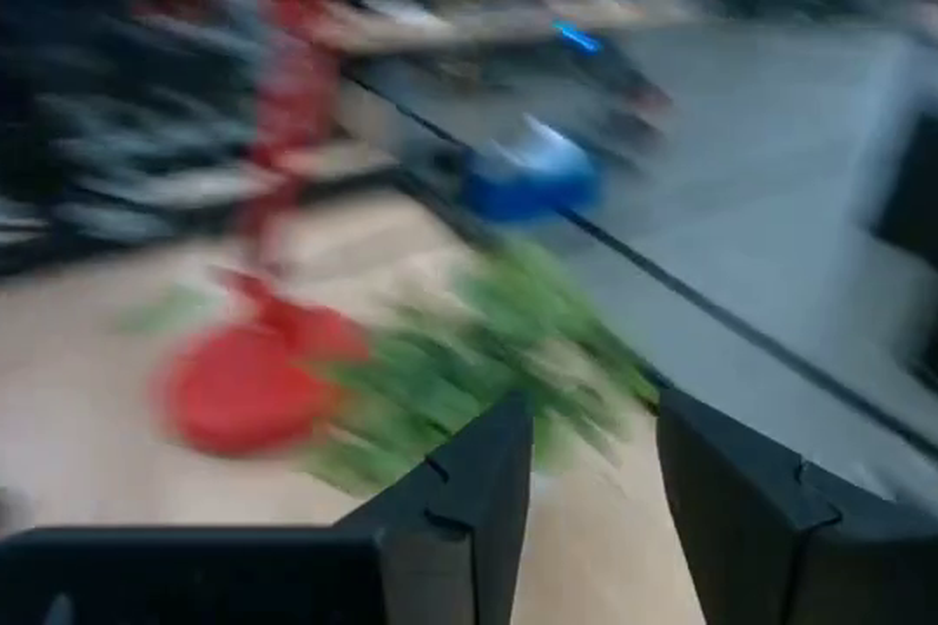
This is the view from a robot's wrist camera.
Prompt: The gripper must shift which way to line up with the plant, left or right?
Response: Left

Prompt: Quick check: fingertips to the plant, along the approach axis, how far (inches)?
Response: About 4.7 in

